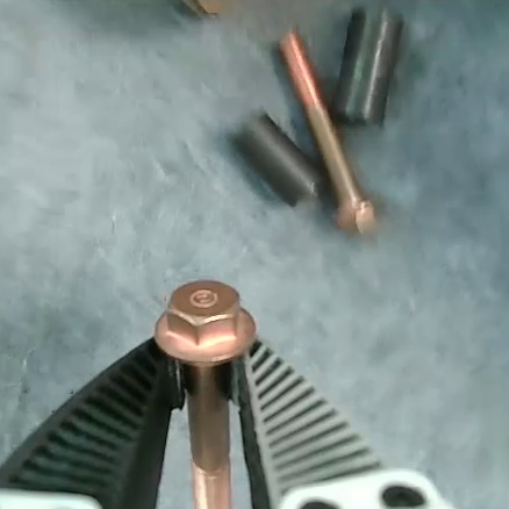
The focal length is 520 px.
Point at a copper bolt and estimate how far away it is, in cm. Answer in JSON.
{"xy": [355, 216], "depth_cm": 19.1}
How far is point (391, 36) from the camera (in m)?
0.178
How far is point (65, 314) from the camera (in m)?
0.237
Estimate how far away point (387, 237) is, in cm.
20.5
